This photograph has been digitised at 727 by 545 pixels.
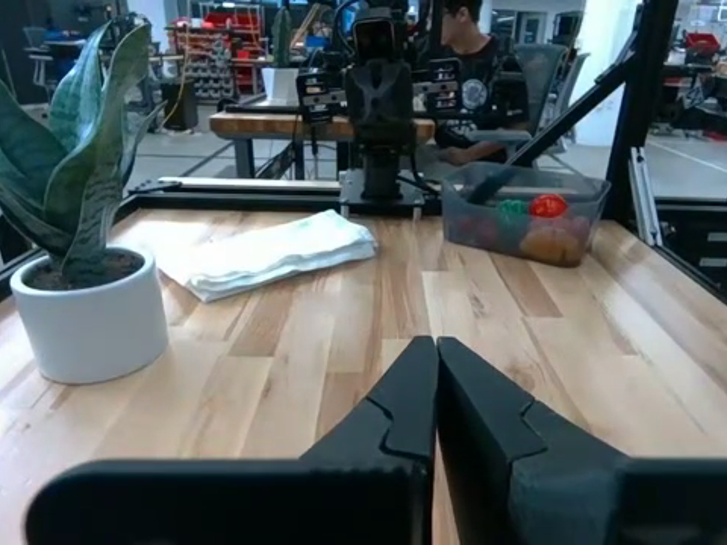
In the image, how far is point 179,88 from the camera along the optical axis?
22.043 ft

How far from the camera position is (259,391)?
371 mm

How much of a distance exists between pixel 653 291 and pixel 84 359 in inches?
21.21

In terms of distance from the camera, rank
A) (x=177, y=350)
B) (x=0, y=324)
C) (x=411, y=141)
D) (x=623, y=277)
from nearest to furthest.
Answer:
(x=177, y=350)
(x=0, y=324)
(x=623, y=277)
(x=411, y=141)

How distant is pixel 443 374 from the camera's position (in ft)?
0.281

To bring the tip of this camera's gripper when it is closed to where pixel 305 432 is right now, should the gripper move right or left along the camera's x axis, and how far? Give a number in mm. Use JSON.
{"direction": "left", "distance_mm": 57}

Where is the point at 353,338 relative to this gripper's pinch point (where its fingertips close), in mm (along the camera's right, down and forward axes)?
(-26, 38, 328)

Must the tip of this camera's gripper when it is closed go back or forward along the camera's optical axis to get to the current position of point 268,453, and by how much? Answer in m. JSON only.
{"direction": "forward", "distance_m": 0.207}

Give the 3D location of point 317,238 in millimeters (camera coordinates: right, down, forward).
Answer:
(-55, -41, 600)

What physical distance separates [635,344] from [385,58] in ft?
1.455

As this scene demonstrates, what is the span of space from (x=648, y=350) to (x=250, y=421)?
13.18 inches

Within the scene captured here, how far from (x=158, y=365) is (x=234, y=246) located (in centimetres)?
21.3

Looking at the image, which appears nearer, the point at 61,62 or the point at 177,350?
the point at 177,350

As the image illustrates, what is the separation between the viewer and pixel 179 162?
5053 mm

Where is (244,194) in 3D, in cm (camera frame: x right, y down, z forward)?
(-18.3, -12.1, 78.0)

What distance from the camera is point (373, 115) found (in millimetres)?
643

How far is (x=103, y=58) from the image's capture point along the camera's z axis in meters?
0.384

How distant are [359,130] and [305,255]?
0.224 metres

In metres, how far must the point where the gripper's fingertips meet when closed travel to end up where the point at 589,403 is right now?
0.295

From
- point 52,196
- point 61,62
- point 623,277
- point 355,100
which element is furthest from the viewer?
point 61,62

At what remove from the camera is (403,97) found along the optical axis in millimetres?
614

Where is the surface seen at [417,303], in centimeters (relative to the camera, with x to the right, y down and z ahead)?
(5.5, 3.1, 49.0)

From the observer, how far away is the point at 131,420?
34.4 centimetres

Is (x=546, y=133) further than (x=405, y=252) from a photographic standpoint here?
Yes

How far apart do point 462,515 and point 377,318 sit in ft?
1.262

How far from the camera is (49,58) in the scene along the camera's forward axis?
19.535ft

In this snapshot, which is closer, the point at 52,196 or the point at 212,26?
the point at 52,196
